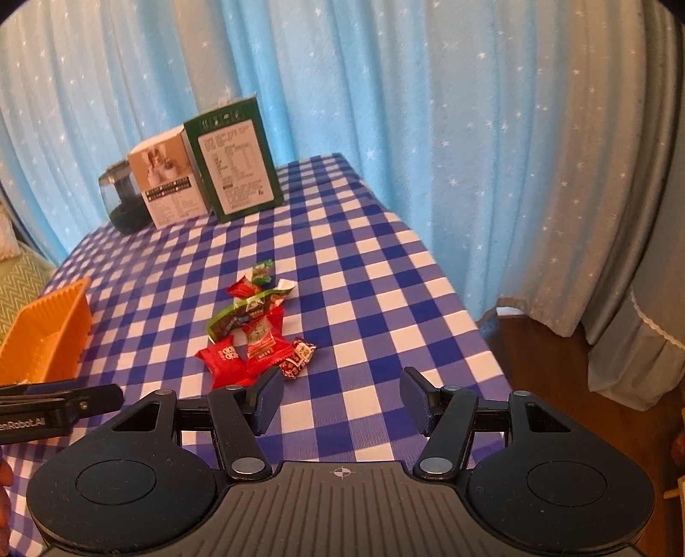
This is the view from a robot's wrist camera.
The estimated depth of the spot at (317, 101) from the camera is 0.671 meters.
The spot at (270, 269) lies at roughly 0.412 meters from the camera.
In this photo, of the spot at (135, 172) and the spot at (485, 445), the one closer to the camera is the spot at (485, 445).
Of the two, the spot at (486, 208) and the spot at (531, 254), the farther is the spot at (531, 254).
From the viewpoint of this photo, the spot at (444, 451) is 0.062 meters away.
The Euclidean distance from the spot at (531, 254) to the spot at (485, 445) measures 1.013 meters.
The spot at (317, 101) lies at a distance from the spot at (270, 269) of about 0.508 meters.
